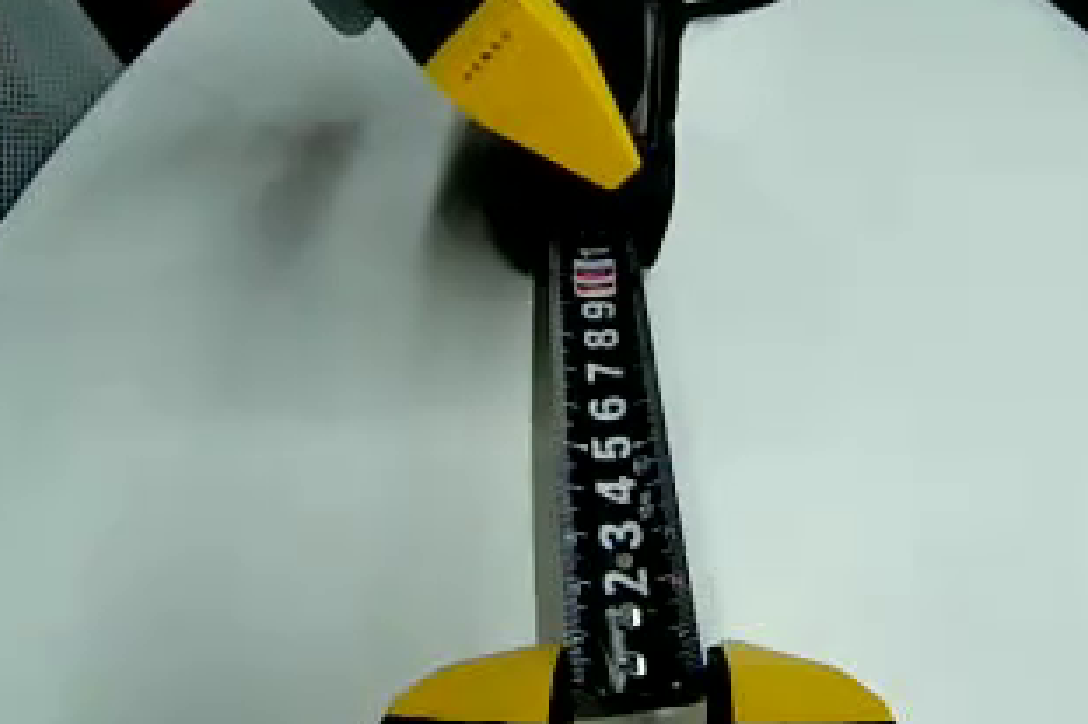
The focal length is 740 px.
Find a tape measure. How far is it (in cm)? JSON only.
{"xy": [627, 634], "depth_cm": 11.3}
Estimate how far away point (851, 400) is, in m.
0.181
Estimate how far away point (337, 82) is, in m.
0.277
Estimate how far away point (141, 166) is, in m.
0.233
